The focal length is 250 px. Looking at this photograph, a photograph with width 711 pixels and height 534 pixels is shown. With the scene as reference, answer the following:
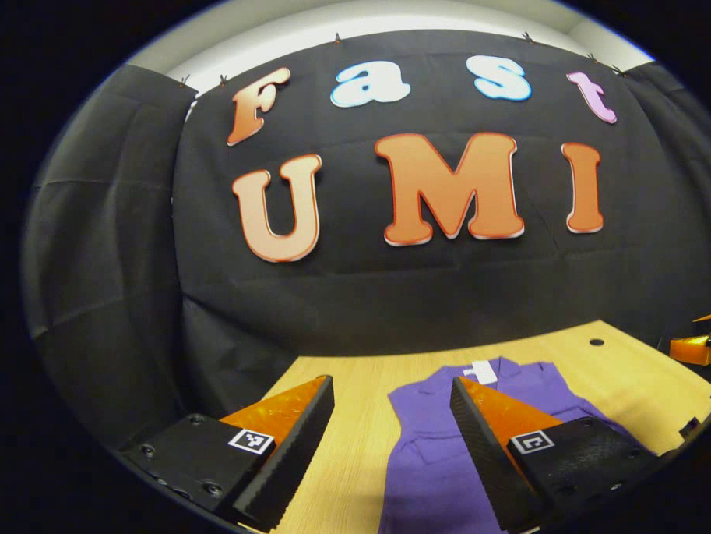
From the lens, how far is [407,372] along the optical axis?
0.653 meters

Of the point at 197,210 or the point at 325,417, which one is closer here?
the point at 325,417

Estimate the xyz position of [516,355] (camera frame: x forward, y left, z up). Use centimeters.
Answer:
(58.2, -47.0, -30.3)

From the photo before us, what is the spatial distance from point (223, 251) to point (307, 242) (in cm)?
35.0

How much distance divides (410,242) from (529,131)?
0.551 meters

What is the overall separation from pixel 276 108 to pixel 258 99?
5.70 inches

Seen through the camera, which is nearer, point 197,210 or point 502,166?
point 502,166

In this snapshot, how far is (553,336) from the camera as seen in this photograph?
608 millimetres

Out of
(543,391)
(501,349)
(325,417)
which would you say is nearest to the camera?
(325,417)

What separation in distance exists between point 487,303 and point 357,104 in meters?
0.800

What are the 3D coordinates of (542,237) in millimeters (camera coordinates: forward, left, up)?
(581, -547, 105)

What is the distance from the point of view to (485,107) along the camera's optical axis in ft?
1.703

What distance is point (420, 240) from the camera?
25.67 inches

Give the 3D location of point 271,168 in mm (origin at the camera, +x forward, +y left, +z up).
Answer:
(722, 282, 358)

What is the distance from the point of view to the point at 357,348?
2.663ft

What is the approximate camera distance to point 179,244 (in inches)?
33.53

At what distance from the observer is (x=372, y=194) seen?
663 millimetres

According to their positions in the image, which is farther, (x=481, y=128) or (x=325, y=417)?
(x=481, y=128)

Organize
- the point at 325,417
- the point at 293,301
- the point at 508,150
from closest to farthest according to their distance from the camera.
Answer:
1. the point at 325,417
2. the point at 508,150
3. the point at 293,301

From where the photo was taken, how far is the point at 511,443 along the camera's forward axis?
0.055 m

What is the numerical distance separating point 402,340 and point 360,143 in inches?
27.62

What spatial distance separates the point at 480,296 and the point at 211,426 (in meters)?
0.748

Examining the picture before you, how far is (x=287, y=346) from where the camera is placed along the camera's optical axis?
875mm
